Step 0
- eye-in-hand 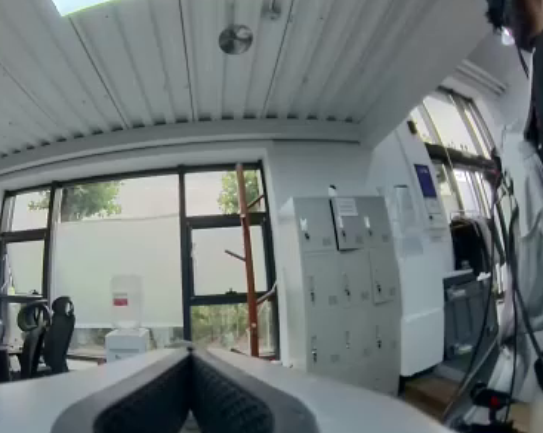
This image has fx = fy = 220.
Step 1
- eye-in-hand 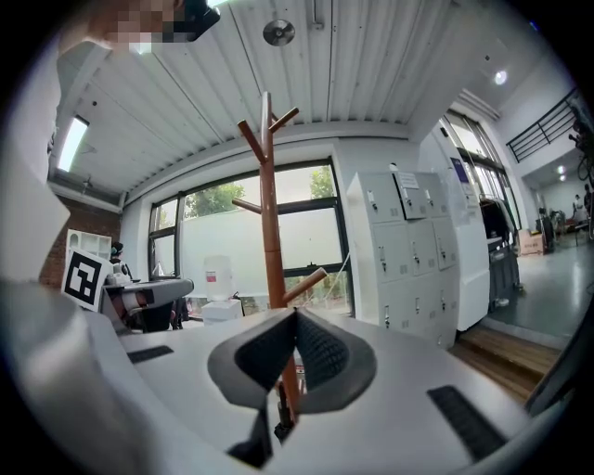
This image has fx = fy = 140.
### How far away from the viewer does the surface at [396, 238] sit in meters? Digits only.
0.94

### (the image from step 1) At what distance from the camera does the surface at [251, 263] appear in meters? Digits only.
1.77

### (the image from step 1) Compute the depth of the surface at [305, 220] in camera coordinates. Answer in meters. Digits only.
1.77

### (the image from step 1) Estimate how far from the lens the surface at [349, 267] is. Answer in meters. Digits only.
1.63

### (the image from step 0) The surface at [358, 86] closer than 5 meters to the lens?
yes

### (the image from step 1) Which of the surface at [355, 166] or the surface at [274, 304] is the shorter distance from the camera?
surface at [274, 304]

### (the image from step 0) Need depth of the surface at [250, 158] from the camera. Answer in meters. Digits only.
2.63

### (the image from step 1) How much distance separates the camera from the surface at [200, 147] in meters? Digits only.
1.58

